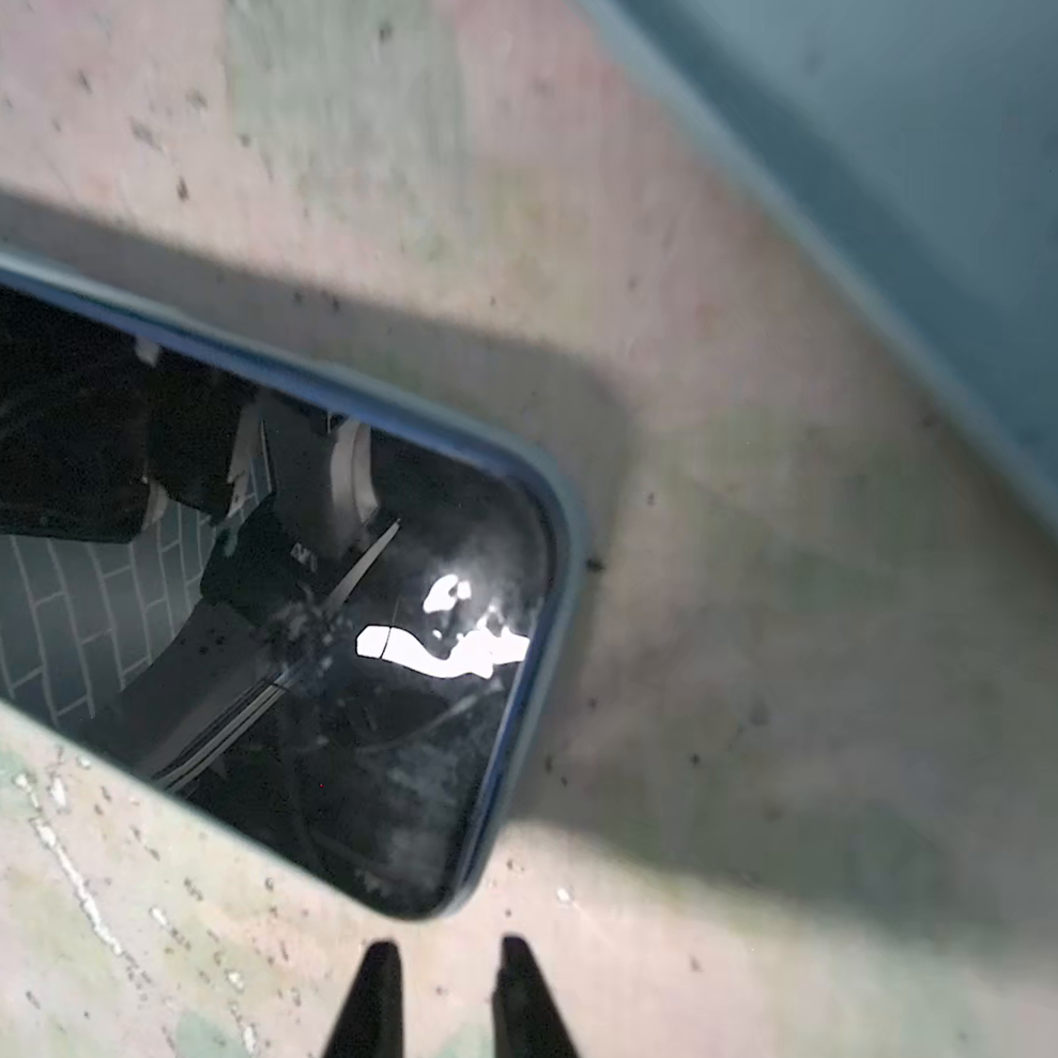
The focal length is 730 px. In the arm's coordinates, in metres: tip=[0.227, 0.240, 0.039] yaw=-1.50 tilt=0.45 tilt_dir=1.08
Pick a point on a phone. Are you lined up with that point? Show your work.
Phone: at (253, 568)
Where the gripper would land: (477, 883)
Gap right in the image ≈ -0.034 m
Gap up in the image ≈ 0.046 m
Image right, in the arm's axes = (cos(yaw), sin(yaw)) = (cos(-1.50), sin(-1.50)) = (0.071, -0.997)
Image up, in the arm's axes = (-sin(yaw), cos(yaw)) = (0.997, 0.071)
Move = gap right · image right + gap up · image up = -0.034 · (0.071, -0.997) + 0.046 · (0.997, 0.071) = (0.043, 0.037) m
Target = tip + move = (0.227, 0.240) + (0.043, 0.037) = (0.270, 0.277) m
Distance to move = √(0.043² + 0.037²) = 0.057 m
Lined up (within 0.02 m)? 0.057 ≥ 0.02, so no
